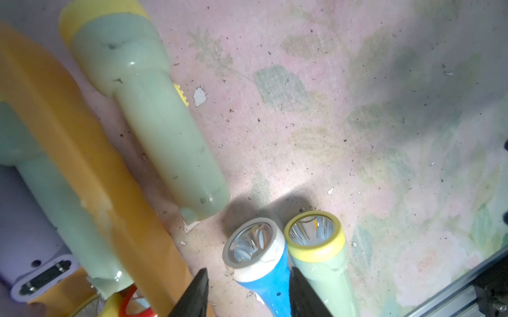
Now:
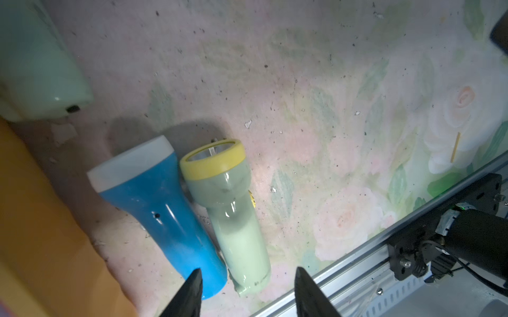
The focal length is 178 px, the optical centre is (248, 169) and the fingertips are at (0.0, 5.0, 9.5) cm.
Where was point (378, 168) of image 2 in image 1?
[458, 211]
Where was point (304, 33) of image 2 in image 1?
[378, 106]
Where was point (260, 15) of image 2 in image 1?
[339, 101]
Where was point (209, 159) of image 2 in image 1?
[323, 247]
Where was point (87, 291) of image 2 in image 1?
out of view
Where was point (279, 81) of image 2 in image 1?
[357, 150]
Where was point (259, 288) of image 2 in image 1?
out of view
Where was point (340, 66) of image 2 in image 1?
[413, 126]
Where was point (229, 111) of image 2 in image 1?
[314, 183]
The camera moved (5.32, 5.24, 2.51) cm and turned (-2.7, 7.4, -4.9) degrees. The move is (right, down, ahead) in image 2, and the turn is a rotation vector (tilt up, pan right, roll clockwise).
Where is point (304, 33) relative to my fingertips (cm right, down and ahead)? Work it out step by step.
Match in image 1: (378, 106)
Lens distortion: small
With the camera's turn undone = (378, 106) rotated by (2.7, -7.4, 4.9) degrees = (352, 112)
Parallax in y = 112 - 33 = 79 px
Pixels from centre = 112 - 169 = -57 px
Depth = (focal length * move down - pixels from centre * move ahead) / parallax = (178 * 5.24 - (-57) * 2.51) / 79 = (932.72 - (-143.07)) / 79 = 1075.79 / 79 = 13.6 cm
Right of the camera ≈ 4.3 cm
Down from the camera ≈ -9.7 cm
Offset = (right, down, depth) - fingertips = (4.3, -9.7, 13.6) - (0.0, 5.0, 9.5) = (4.3, -14.7, 4.1) cm
Between the fingers? no
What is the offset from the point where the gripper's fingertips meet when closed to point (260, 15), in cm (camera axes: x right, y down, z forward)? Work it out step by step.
Match in image 1: (339, 101)
Lens distortion: small
With the camera's turn undone = (339, 101) rotated by (2.7, -7.4, 4.9) degrees = (318, 102)
Parallax in y = 102 - 15 = 87 px
Pixels from centre = 102 - 169 = -67 px
Depth = (focal length * move down - pixels from centre * move ahead) / parallax = (178 * 5.24 - (-67) * 2.51) / 87 = (932.72 - (-168.17)) / 87 = 1100.89 / 87 = 12.7 cm
Right of the camera ≈ 0.8 cm
Down from the camera ≈ -10.3 cm
Offset = (right, down, depth) - fingertips = (0.8, -10.3, 12.7) - (0.0, 5.0, 9.5) = (0.8, -15.3, 3.2) cm
Between the fingers? no
